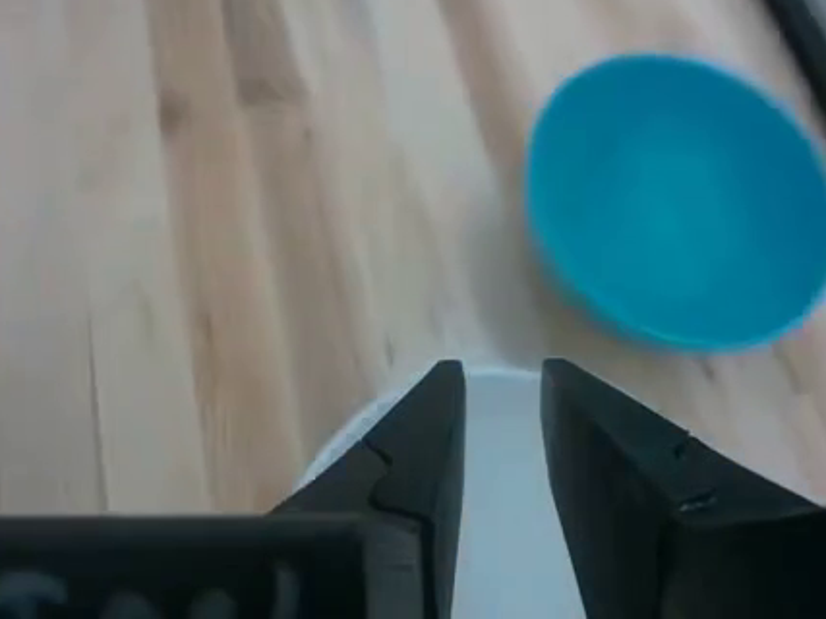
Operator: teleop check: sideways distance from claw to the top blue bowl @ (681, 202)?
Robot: Right 0.119 m
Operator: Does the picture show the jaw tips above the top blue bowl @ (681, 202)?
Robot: No
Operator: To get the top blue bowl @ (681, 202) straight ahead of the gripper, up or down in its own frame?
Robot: Down
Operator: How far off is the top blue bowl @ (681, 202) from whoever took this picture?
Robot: 0.338 m
